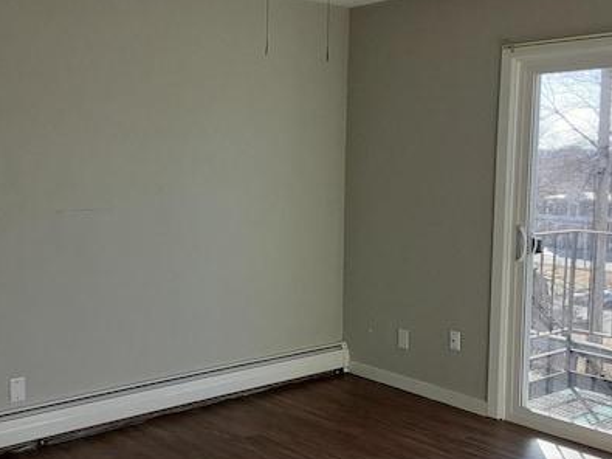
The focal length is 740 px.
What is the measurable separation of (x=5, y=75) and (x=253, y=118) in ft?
5.01

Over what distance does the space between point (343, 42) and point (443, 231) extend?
147 cm

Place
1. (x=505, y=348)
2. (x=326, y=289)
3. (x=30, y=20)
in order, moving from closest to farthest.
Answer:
(x=30, y=20) < (x=505, y=348) < (x=326, y=289)

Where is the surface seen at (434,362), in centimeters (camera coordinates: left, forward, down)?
(-80, 461, 83)

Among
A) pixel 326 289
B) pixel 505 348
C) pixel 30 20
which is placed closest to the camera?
pixel 30 20

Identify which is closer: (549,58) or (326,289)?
(549,58)

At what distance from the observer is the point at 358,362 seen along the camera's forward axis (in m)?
5.10

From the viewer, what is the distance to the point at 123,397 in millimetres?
4005

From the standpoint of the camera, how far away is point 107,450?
3680 mm

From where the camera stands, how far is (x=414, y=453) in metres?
3.74

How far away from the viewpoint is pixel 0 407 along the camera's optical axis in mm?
3597

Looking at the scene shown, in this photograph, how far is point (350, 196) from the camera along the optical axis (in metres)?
5.06

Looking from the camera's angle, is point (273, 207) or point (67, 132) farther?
point (273, 207)

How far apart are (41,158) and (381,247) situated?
2246 millimetres

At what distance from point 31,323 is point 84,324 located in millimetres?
295

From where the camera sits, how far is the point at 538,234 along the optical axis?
13.6ft

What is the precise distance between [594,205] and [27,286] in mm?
2925

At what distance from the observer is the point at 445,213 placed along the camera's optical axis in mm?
4500

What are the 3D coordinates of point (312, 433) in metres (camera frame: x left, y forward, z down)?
(-0.03, 4.00, 1.11)

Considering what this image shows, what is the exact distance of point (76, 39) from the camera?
3.74 meters

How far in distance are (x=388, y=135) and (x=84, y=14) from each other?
2015 millimetres

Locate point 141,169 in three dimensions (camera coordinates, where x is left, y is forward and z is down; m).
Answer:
(0.91, 4.05, -0.33)

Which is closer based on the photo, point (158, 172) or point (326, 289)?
point (158, 172)
